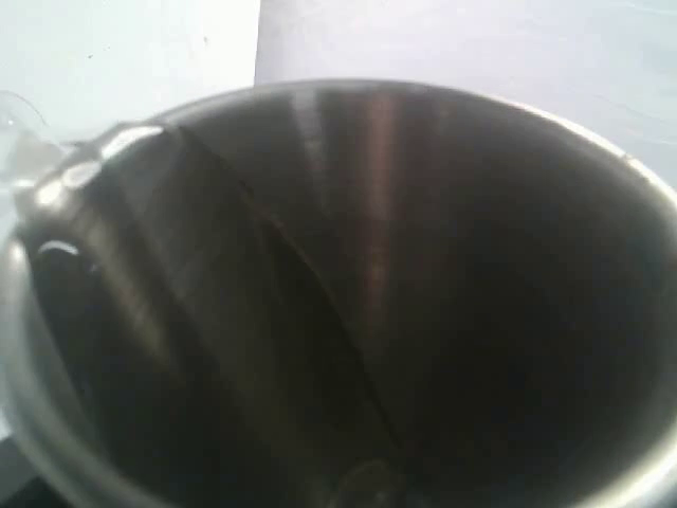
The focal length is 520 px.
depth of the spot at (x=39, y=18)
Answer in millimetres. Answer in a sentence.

The spot at (x=39, y=18) has a depth from the camera of 379 millimetres.

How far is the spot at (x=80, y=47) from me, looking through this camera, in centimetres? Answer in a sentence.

The distance from the camera to the spot at (x=80, y=47) is 41.1 centimetres.

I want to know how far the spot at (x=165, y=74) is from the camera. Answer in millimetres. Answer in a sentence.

The spot at (x=165, y=74) is at a depth of 512 millimetres.

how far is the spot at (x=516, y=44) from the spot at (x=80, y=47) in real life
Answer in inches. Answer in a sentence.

Going straight from the spot at (x=80, y=47) to the spot at (x=516, y=44) covers 18.0 inches.

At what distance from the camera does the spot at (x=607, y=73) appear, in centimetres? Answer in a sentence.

The z-distance from the camera to the spot at (x=607, y=73) is 54.5 centimetres.

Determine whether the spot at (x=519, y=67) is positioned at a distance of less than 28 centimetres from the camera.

no

